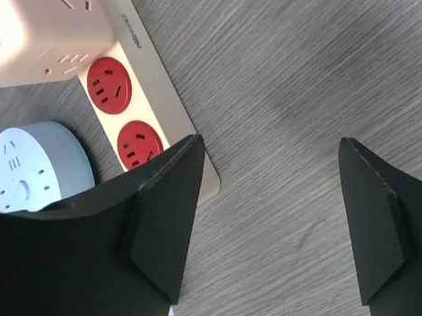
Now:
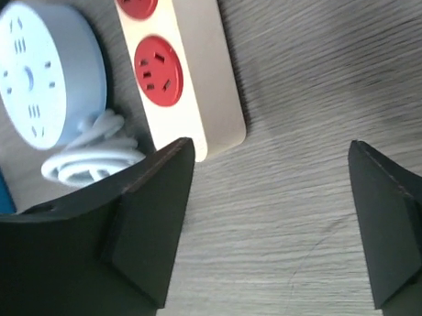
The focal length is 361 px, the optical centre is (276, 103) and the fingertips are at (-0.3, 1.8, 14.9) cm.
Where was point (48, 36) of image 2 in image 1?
[38, 146]
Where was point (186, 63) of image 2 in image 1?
[163, 134]
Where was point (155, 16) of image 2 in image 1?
[131, 106]
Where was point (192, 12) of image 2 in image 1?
[158, 96]
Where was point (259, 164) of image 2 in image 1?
[232, 207]
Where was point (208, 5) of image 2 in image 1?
[168, 89]
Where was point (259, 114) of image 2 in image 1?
[222, 164]
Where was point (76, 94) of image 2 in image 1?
[69, 189]
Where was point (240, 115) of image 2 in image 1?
[212, 167]
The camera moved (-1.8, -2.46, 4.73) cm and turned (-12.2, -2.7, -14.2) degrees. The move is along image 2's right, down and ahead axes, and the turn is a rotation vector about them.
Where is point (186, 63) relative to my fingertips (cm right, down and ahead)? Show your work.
Same point in image 1: (163, 134)
Lens distortion: small
With the camera's turn undone = (163, 134) rotated by (12.2, 2.7, 14.2) degrees = (185, 31)
Shift in y = 31 − 63 = -32 px
Pixels from centre = 31 − 103 = -72 px
Depth = (focal length × move down − pixels from centre × move ahead) / shift = (361 × (-2.46) − (-72) × 4.73) / (-32) = (-888.06 − (-340.56)) / (-32) = -547.5 / (-32) = 17.1 cm
Right of the camera = (x − centre x) × depth / focal length = (186 − 276) × 17.1 / 361 = -4.3 cm
Down from the camera = (y − centre y) × depth / focal length = (63 − 103) × 17.1 / 361 = -1.9 cm
From the fingertips = (right, down, depth) − fingertips = (-4.3, -1.9, 17.1) − (-0.3, 1.8, 14.9) = (-4.0, -3.7, 2.2) cm
Would closing now pinch that exact spot? no
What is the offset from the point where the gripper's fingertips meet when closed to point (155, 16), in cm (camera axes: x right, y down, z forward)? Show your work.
Same point in image 1: (131, 106)
Lens distortion: small
With the camera's turn undone = (131, 106) rotated by (12.2, 2.7, 14.2) degrees = (159, -5)
Shift in y = -5 − 16 = -21 px
Pixels from centre = -5 − 103 = -108 px
Depth = (focal length × move down − pixels from centre × move ahead) / shift = (361 × (-2.46) − (-108) × 4.73) / (-21) = (-888.06 − (-510.84)) / (-21) = -377.22 / (-21) = 18.0 cm
Right of the camera = (x − centre x) × depth / focal length = (155 − 276) × 18.0 / 361 = -6.0 cm
Down from the camera = (y − centre y) × depth / focal length = (16 − 103) × 18.0 / 361 = -4.3 cm
From the fingertips = (right, down, depth) − fingertips = (-6.0, -4.3, 18.0) − (-0.3, 1.8, 14.9) = (-5.7, -6.1, 3.1) cm
Would closing now pinch that exact spot? no
